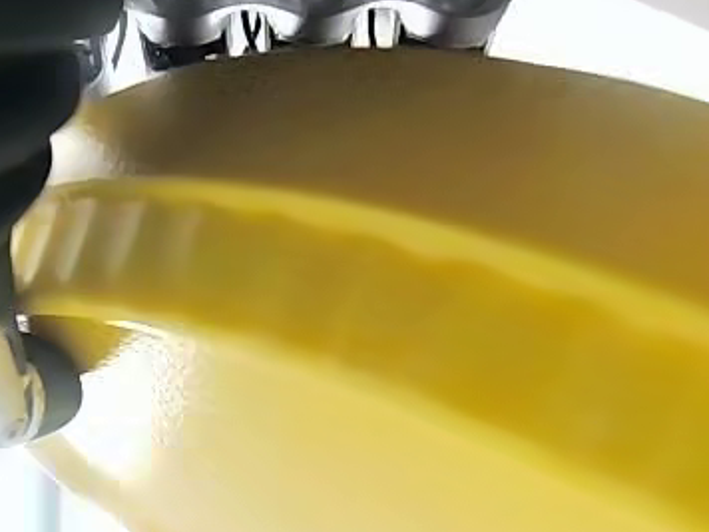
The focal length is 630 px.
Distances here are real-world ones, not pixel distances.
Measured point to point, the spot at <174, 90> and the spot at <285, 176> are 3 centimeters apart.
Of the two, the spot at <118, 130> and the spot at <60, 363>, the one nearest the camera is the spot at <118, 130>.
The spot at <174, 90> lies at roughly 8 centimeters from the camera.
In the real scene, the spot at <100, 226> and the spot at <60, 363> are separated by 5 centimeters, point to point.
